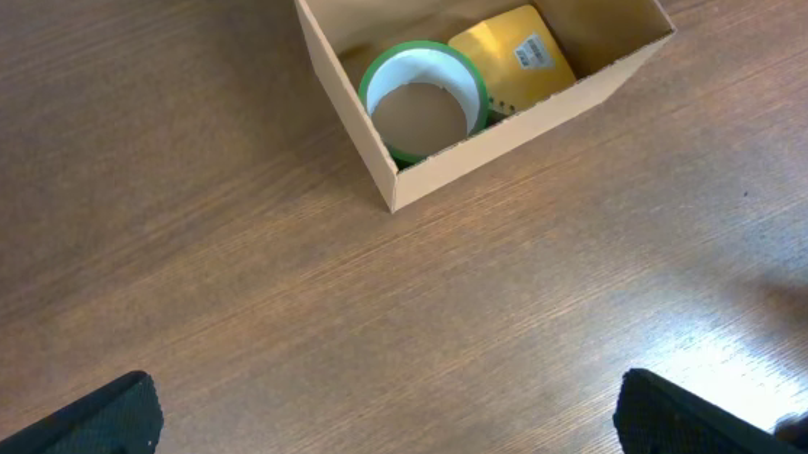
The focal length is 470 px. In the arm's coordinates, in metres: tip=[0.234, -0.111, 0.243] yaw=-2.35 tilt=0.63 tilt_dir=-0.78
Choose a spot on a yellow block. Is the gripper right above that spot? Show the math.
Yellow block: at (518, 52)
Going straight down, the gripper lands at: (390, 334)
Offset right in the image ~ 0.097 m
Offset up in the image ~ 0.214 m
Image right, in the arm's axes = (cos(yaw), sin(yaw)) = (cos(-2.35), sin(-2.35)) = (-0.703, -0.711)
Image up, in the arm's axes = (-sin(yaw), cos(yaw)) = (0.711, -0.703)
Move = offset right * image right + offset up * image up = 0.097 * (-0.703, -0.711) + 0.214 * (0.711, -0.703) = (0.084, -0.219) m
Target = tip + move = (0.234, -0.111) + (0.084, -0.219) = (0.318, -0.330) m
Distance to move = sqrt(0.084**2 + (-0.219)**2) = 0.235 m
Lined up (within 0.02 m)? 0.235 >= 0.02, so no
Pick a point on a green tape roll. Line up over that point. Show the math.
Green tape roll: at (422, 52)
Going straight down, the gripper lands at: (390, 334)
Offset right in the image ~ 0.021 m
Offset up in the image ~ 0.198 m
Image right, in the arm's axes = (cos(yaw), sin(yaw)) = (cos(-2.35), sin(-2.35)) = (-0.703, -0.711)
Image up, in the arm's axes = (-sin(yaw), cos(yaw)) = (0.711, -0.703)
Move = offset right * image right + offset up * image up = 0.021 * (-0.703, -0.711) + 0.198 * (0.711, -0.703) = (0.126, -0.154) m
Target = tip + move = (0.234, -0.111) + (0.126, -0.154) = (0.360, -0.265) m
Distance to move = sqrt(0.126**2 + (-0.154)**2) = 0.199 m
Lined up to begin with (within 0.02 m)? 0.199 >= 0.02, so no
